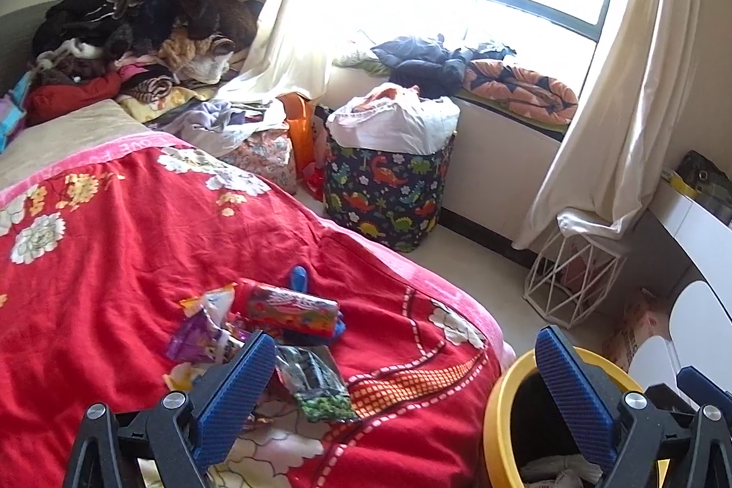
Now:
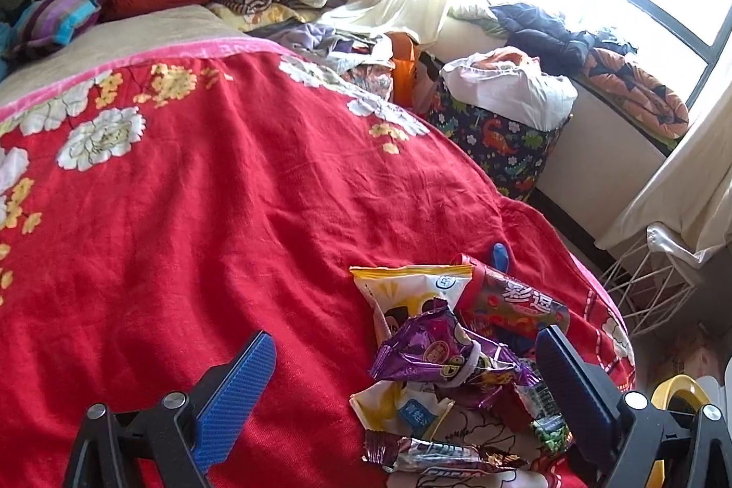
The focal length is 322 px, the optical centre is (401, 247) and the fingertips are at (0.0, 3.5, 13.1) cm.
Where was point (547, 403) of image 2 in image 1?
[311, 379]
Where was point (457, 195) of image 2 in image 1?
[273, 236]
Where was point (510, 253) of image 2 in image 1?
[311, 272]
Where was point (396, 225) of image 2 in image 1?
[221, 269]
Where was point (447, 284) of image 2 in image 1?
[214, 298]
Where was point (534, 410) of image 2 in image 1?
[294, 384]
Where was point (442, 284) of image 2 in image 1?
[211, 298]
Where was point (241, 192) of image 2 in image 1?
[117, 264]
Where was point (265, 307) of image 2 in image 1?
[127, 330]
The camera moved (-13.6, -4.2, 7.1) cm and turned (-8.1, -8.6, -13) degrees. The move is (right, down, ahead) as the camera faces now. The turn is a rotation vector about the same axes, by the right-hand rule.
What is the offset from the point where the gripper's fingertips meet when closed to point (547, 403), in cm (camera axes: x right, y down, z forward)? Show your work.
Match in image 1: (311, 379)
Lens distortion: too large to triangulate
Depth ~ 15.9 cm
Right of the camera ~ 8.6 cm
Down from the camera ~ 9.2 cm
Offset = (right, down, depth) - fingertips = (8.6, 9.2, 15.9) - (0.0, 3.5, 13.1) = (8.6, 5.7, 2.8) cm
Is that point where the fingertips would close? no
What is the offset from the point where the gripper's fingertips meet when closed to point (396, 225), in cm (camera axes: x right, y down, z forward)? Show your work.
Match in image 1: (221, 269)
Lens distortion: too large to triangulate
Depth ~ 25.5 cm
Right of the camera = (x - centre x) * depth / focal length = (396 - 401) * 25.5 / 322 = -0.4 cm
Down from the camera = (y - centre y) * depth / focal length = (225 - 247) * 25.5 / 322 = -1.7 cm
Offset = (right, down, depth) - fingertips = (-0.4, -1.7, 25.5) - (0.0, 3.5, 13.1) = (-0.4, -5.2, 12.4) cm
Is that point where the fingertips would close? no
